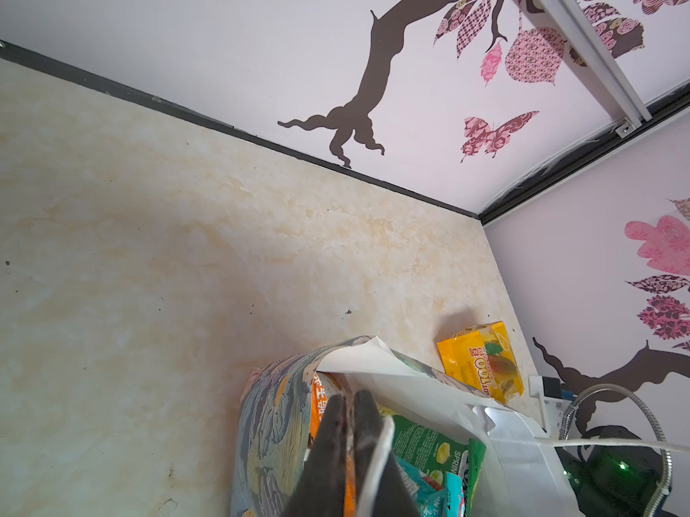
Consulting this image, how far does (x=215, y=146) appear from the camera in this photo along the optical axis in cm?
47.5

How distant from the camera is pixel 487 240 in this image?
0.893 metres

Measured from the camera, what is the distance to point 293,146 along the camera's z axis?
1.936 ft

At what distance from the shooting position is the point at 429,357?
1.835ft

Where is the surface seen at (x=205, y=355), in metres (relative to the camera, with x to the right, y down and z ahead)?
(-0.168, 0.109, 0.356)

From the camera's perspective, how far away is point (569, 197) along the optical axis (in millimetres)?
781

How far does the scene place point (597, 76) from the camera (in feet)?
1.709

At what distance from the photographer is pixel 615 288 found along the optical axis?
0.690 metres

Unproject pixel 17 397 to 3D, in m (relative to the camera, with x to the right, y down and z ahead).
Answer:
(-0.288, 0.114, 0.264)

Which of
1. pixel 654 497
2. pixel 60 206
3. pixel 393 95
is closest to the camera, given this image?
pixel 60 206

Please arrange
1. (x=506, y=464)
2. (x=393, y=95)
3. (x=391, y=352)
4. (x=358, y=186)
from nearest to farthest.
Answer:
(x=391, y=352)
(x=506, y=464)
(x=393, y=95)
(x=358, y=186)

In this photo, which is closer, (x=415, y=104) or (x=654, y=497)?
(x=654, y=497)

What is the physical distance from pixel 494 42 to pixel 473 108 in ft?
0.430

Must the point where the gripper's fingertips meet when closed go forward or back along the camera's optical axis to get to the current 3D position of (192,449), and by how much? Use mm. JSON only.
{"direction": "forward", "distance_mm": 220}

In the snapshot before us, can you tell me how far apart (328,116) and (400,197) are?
264 mm

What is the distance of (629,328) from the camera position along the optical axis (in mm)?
665

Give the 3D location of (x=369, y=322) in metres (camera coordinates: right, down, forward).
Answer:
(0.045, 0.104, 0.514)

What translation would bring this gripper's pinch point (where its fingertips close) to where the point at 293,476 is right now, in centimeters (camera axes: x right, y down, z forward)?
(-2.8, 6.3, 6.5)

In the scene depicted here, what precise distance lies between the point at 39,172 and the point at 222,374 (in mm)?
303

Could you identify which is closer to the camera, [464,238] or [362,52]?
[362,52]

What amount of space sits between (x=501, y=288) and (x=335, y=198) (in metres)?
0.555

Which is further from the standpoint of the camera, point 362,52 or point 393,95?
point 393,95

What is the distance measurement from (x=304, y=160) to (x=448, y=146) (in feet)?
1.169

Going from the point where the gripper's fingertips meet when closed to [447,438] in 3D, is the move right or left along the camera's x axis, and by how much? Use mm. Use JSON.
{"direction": "right", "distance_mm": 97}

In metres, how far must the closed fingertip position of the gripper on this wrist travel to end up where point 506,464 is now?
0.240

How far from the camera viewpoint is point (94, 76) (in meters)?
0.417

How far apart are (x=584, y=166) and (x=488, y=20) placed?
1.715ft
